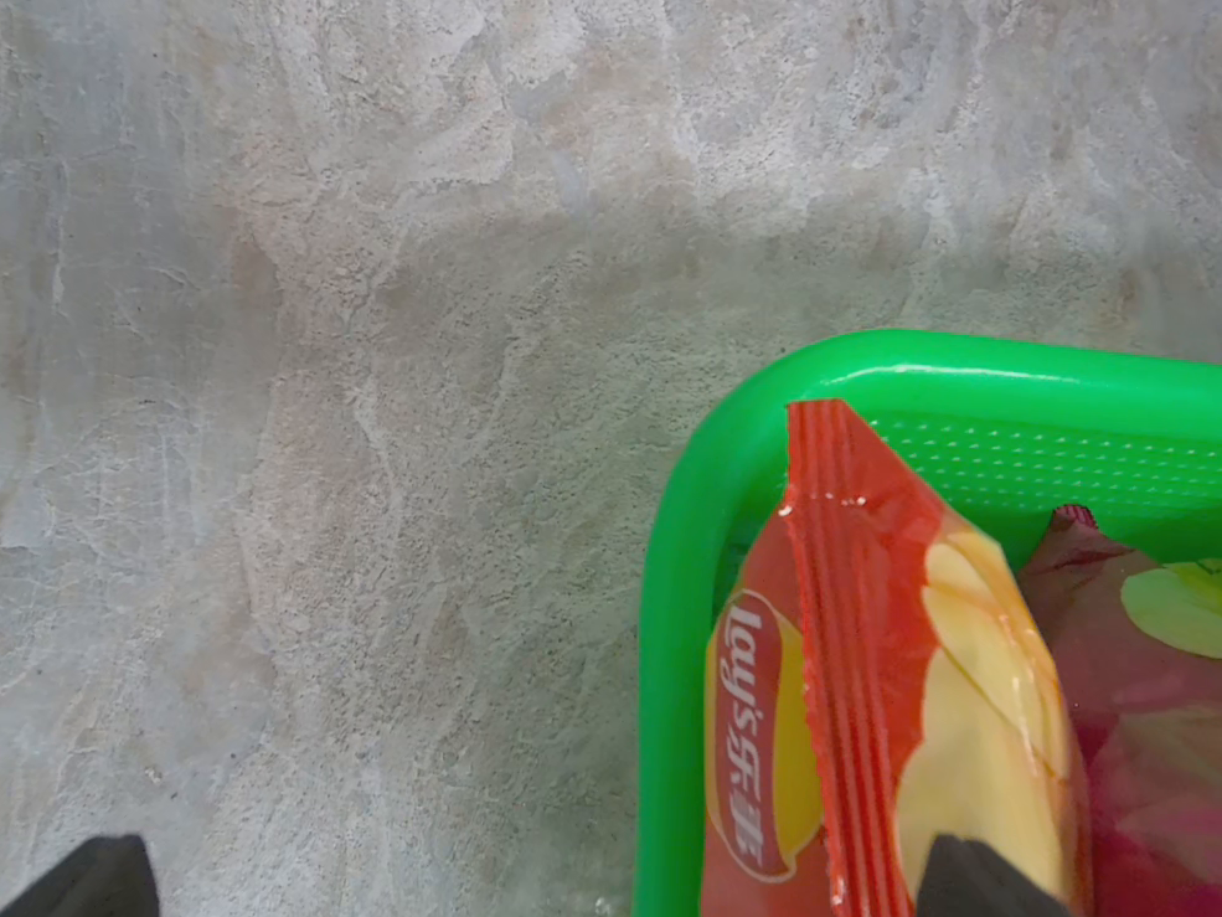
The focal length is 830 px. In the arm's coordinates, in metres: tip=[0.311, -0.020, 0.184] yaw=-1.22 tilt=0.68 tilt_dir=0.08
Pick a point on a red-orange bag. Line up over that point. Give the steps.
Red-orange bag: pixel (874, 642)
Where the gripper would land: (421, 669)
Error right in the picture ≈ 0.049 m
Error up in the picture ≈ 0.021 m
Picture right, in the arm's axes = (cos(yaw), sin(yaw)) = (cos(-1.22), sin(-1.22)) = (0.344, -0.939)
Picture up, in the arm's axes = (-sin(yaw), cos(yaw)) = (0.939, 0.344)
Move = error right × picture right + error up × picture up = 0.049 × (0.344, -0.939) + 0.021 × (0.939, 0.344) = (0.037, -0.039) m
Goal = tip + move = (0.311, -0.020) + (0.037, -0.039) = (0.348, -0.059) m
Length of the move = √(0.037² + (-0.039)²) = 0.054 m
Already lined up (within 0.02 m)? 0.054 ≥ 0.02, so no
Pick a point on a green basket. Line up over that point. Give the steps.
Green basket: pixel (1212, 460)
Where the gripper would land: (421, 669)
Error right in the picture ≈ 0.211 m
Error up in the picture ≈ 0.056 m
Picture right, in the arm's axes = (cos(yaw), sin(yaw)) = (cos(-1.22), sin(-1.22)) = (0.344, -0.939)
Picture up, in the arm's axes = (-sin(yaw), cos(yaw)) = (0.939, 0.344)
Move = error right × picture right + error up × picture up = 0.211 × (0.344, -0.939) + 0.056 × (0.939, 0.344) = (0.125, -0.179) m
Goal = tip + move = (0.311, -0.020) + (0.125, -0.179) = (0.436, -0.199) m
Length of the move = √(0.125² + (-0.179)²) = 0.218 m
Already lined up (within 0.02 m)? 0.218 ≥ 0.02, so no
